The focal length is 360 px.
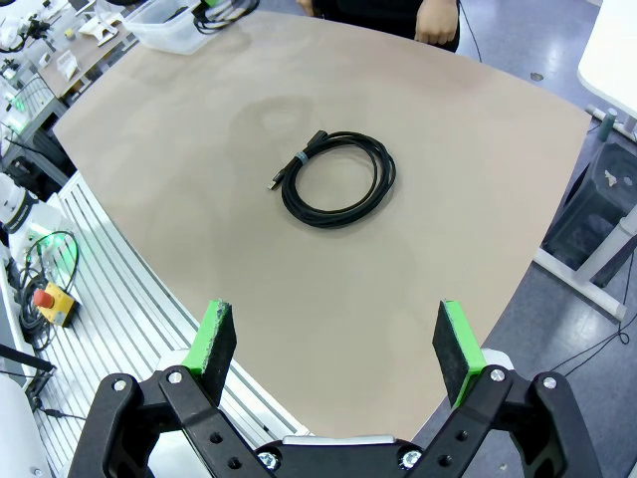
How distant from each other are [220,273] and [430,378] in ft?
0.951

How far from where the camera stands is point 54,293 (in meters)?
0.658

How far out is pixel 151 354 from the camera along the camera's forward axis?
0.598m

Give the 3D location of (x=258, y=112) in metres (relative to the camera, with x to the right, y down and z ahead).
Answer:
(-0.106, -0.230, 0.586)

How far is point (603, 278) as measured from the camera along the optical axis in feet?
3.351

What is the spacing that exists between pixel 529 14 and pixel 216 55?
91.59 inches

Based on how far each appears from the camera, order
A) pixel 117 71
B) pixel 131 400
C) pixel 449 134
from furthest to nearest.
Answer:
1. pixel 117 71
2. pixel 449 134
3. pixel 131 400

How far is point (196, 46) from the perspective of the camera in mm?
750

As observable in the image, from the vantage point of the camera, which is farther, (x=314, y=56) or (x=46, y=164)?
(x=46, y=164)

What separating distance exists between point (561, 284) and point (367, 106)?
108.8cm

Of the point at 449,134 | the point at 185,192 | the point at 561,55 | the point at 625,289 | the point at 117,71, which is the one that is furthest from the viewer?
the point at 561,55

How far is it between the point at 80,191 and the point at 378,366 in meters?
0.973

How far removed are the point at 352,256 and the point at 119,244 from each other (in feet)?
1.933

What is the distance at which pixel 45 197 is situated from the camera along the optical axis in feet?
6.325

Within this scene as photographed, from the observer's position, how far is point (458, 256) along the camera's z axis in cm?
39.4

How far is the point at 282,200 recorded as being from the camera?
0.486 m

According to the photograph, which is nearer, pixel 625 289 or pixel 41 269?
pixel 41 269

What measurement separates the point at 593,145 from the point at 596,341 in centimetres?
92.2

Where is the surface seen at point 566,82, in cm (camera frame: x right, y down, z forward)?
(136.1, -90.1, 151.0)

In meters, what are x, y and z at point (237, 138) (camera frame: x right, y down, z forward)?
(-0.136, -0.176, 0.567)

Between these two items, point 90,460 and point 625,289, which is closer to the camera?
point 90,460

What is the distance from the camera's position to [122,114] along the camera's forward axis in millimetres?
726

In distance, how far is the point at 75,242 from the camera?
78.9 cm
